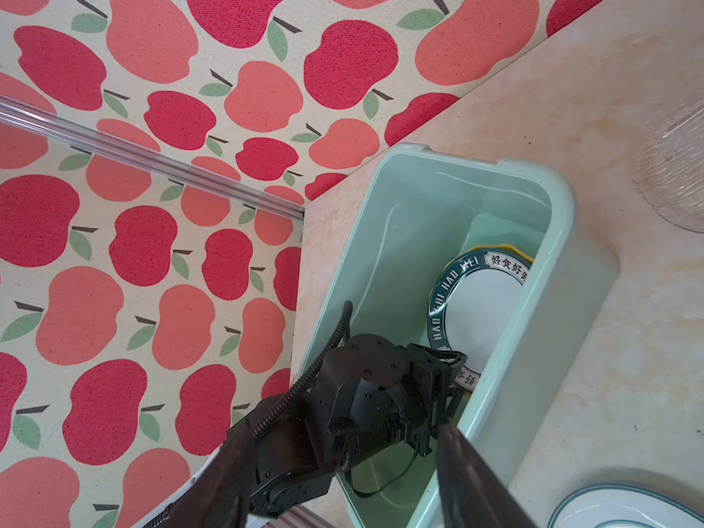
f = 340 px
Point x=219, y=412: how much farther than point x=673, y=456?
Answer:
Point x=219, y=412 is farther by 51 cm.
how far away is point x=460, y=207 from the camera in this shot
Answer:
50 cm or so.
Point x=600, y=479 is how far from the camera?
Answer:
Depth: 36 cm.
Compare the depth of point x=248, y=348 and point x=485, y=41; which is closer to the camera?
Answer:
Point x=485, y=41 is closest.
What is the depth value of point x=618, y=416?
Answer:
35 cm or so.
